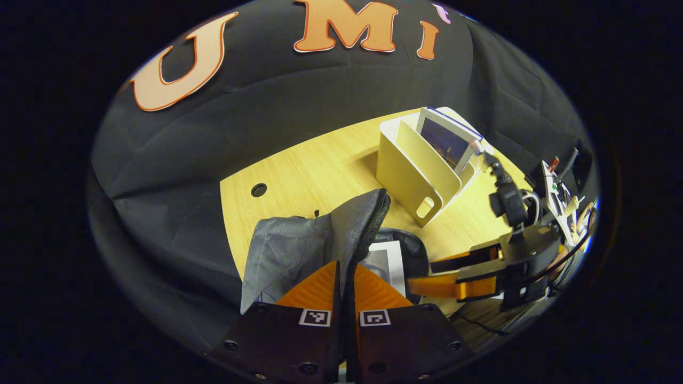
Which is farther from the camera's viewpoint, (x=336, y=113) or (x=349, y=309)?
(x=336, y=113)

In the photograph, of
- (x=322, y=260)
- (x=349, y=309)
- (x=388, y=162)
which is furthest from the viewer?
(x=388, y=162)

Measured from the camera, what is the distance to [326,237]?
365 mm

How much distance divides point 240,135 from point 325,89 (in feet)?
1.048

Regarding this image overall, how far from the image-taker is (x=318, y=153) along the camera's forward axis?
59.0 centimetres

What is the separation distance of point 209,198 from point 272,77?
56.5 cm

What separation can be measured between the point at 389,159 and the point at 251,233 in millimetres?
427

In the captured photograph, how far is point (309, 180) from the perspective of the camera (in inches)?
20.42

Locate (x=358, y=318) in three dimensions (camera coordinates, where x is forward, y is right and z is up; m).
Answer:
(0.063, 0.009, -0.070)

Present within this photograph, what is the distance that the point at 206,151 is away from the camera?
0.402m

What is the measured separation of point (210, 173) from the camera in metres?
0.478

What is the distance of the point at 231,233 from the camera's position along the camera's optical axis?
1.358 ft

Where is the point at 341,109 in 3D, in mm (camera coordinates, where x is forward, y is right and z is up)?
(570, 4, 362)

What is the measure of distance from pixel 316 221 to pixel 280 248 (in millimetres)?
112

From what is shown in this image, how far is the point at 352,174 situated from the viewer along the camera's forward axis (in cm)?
52.4

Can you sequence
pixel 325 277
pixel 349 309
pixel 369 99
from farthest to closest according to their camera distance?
pixel 369 99, pixel 325 277, pixel 349 309

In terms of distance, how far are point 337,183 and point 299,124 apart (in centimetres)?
28.1

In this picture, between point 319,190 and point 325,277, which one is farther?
point 319,190

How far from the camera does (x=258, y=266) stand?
317 mm

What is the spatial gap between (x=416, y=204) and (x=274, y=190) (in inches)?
16.09

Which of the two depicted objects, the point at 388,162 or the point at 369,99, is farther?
the point at 369,99

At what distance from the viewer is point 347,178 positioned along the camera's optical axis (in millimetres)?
515

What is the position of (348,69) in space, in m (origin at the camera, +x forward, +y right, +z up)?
(0.411, 0.028, 0.462)
